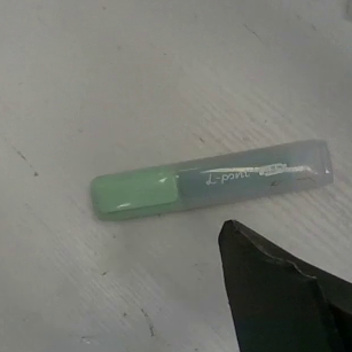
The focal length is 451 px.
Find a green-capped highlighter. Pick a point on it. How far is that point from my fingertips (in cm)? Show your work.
Where the fingertips would meet: pixel (98, 231), depth ≈ 14.9 cm
Green-capped highlighter: pixel (209, 178), depth ≈ 22.0 cm
Forward = object depth - fingertip depth = 22.0 - 14.9 = 7.1 cm
Right of the fingertips ≈ 5.1 cm
Down from the fingertips ≈ -1.8 cm
Total distance = sqrt(forward^2 + right^2 + down^2) = sqrt(7.1^2 + 5.1^2 + (-1.8)^2) = 8.9 cm
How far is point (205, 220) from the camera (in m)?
0.232
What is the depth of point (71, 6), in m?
0.248
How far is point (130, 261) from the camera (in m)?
0.240
